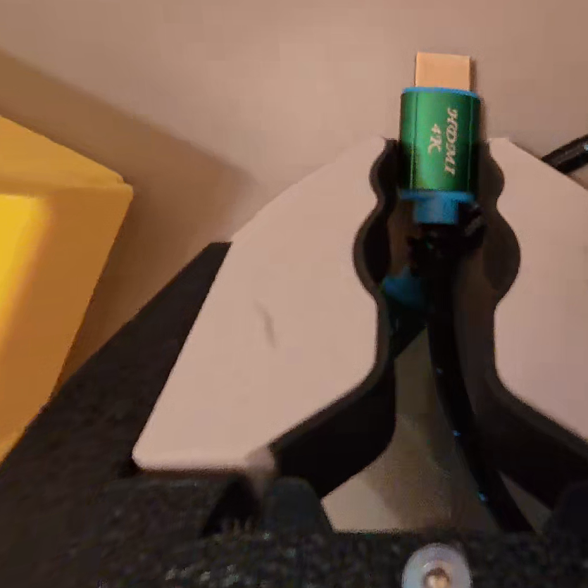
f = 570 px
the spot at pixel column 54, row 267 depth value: 0.13 m
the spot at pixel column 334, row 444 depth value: 0.07 m
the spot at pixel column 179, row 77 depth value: 0.16 m
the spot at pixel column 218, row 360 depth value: 0.08 m
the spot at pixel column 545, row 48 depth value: 0.12 m
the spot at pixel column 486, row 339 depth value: 0.14 m
